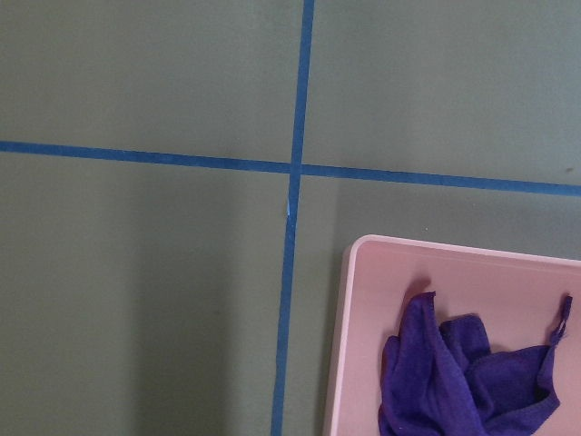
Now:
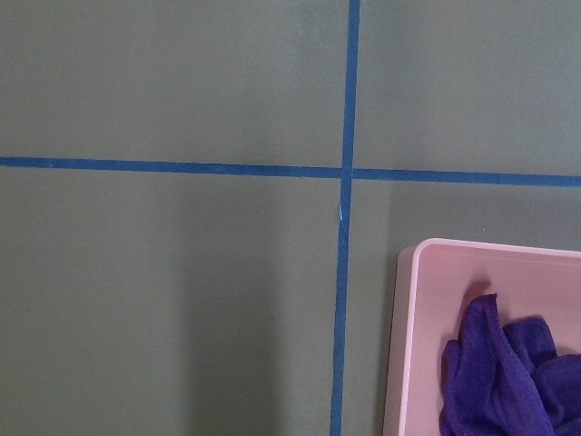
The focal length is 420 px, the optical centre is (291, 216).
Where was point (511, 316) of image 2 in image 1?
[449, 314]
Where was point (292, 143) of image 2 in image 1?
[243, 137]
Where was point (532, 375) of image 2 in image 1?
[465, 371]
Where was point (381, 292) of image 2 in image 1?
[326, 288]
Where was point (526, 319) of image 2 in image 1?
[463, 317]
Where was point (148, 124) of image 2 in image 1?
[94, 110]
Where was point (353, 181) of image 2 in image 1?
[302, 177]
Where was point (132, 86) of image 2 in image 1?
[79, 70]
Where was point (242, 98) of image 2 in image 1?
[193, 88]
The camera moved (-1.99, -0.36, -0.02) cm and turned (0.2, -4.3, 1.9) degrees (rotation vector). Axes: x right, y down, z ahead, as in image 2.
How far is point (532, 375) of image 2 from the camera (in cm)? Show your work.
Same point in image 1: (465, 371)
Lens distortion: small
Corrected for the turn = (465, 371) rotated by (-0.2, 4.3, -1.9) degrees = (509, 372)
Shift in x = 509 - 532 = -23 px
Pixels from centre = 509 - 291 = 218 px
Depth = (focal length × move right - pixels from centre × move ahead) / shift = (420 × (-1.99) - 218 × (-0.02)) / (-23) = (-835.8 - (-4.36)) / (-23) = -831.44 / (-23) = 36.1 cm
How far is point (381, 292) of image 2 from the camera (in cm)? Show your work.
Same point in image 1: (326, 288)
Lens distortion: small
Corrected for the turn = (326, 288) rotated by (-0.2, 4.3, -1.9) degrees = (360, 288)
Shift in x = 360 - 381 = -21 px
Pixels from centre = 360 - 291 = 69 px
Depth = (focal length × move right - pixels from centre × move ahead) / shift = (420 × (-1.99) - 69 × (-0.02)) / (-21) = (-835.8 - (-1.38)) / (-21) = -834.42 / (-21) = 39.7 cm
